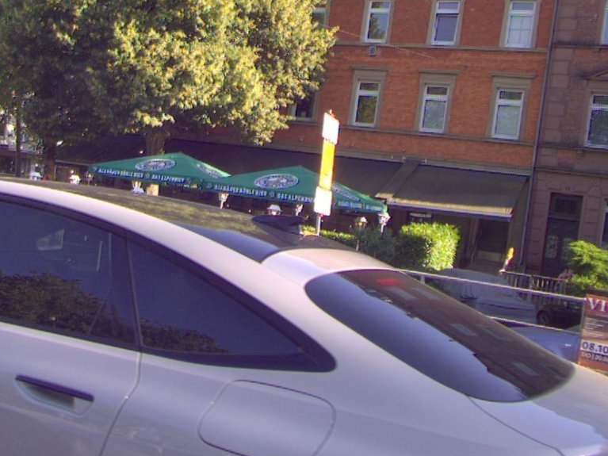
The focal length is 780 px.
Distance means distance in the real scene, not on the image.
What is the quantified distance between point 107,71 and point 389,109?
12900mm

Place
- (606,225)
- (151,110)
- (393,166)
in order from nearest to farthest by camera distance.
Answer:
(151,110)
(606,225)
(393,166)

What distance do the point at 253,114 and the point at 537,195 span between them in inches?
438

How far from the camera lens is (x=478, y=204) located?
95.1 feet

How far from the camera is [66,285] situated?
4.12 meters

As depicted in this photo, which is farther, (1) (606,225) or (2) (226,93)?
(1) (606,225)

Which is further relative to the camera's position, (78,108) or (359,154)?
(359,154)

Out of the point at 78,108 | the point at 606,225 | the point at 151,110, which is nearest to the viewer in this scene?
the point at 151,110

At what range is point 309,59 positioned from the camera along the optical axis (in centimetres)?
3026

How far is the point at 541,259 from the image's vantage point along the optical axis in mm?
31034

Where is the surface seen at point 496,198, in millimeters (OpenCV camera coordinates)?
(6689, -1039, 29311)

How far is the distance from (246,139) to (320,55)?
4.51m

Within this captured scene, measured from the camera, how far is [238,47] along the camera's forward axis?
29201mm

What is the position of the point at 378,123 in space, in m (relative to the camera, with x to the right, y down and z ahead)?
(2.96, -4.21, 33.32)

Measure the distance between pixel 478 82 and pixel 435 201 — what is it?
18.6ft

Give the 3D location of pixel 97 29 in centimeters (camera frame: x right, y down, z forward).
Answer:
(-699, -647, 2564)

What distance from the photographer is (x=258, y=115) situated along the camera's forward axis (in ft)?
94.7

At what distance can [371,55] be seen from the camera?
33.5 metres

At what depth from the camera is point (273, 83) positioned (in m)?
34.9

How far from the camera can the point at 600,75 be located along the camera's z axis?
30.3m

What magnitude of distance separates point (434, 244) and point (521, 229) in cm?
738

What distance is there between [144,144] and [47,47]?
358 inches
